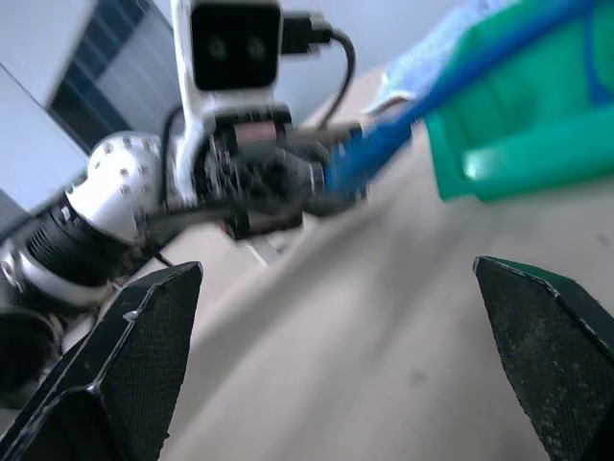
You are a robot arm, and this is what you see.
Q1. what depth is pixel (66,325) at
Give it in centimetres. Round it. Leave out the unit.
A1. 28

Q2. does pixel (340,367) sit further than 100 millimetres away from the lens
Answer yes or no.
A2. Yes

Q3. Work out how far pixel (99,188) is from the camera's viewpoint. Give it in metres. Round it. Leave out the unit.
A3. 0.24

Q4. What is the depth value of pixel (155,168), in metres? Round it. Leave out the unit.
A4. 0.25

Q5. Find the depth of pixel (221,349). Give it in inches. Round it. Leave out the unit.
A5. 11

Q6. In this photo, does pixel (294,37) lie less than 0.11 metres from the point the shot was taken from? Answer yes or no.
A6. No

